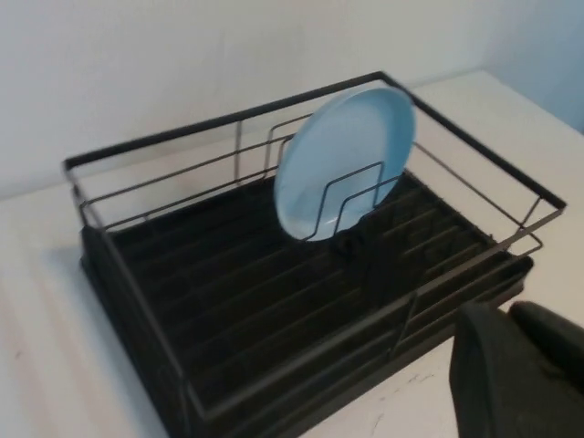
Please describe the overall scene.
A black dish rack with wire rails stands on a light-coloured surface, holding a single light blue plate upright. The rest of the rack is empty. A dark part of what appears to be the gripper is visible at the lower right edge.
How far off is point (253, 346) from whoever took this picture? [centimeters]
51.4cm.
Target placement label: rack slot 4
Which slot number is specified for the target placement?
Slot 4
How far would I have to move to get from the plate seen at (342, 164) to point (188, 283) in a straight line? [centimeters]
20.1cm.
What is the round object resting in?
A black dish rack
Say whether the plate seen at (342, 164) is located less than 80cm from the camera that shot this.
Yes.
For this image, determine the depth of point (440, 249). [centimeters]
61.5cm.
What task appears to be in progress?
Loading or unloading a dish rack
